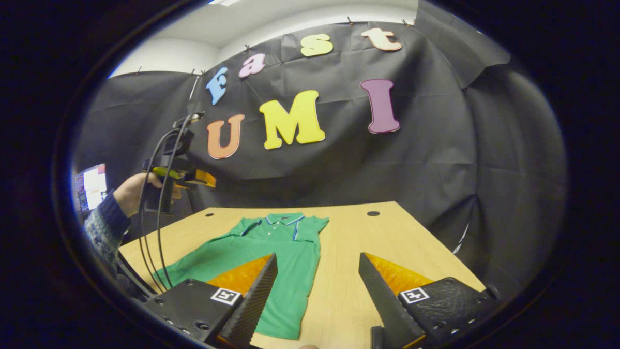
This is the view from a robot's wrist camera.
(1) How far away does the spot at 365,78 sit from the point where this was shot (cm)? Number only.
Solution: 65.8
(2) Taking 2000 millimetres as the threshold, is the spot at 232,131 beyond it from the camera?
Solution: no
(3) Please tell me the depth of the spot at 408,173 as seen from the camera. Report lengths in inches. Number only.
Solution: 26.2
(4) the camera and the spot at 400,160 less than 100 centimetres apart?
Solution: yes
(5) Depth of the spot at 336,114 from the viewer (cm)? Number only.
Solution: 73.6
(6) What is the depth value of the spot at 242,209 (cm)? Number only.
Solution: 86.2
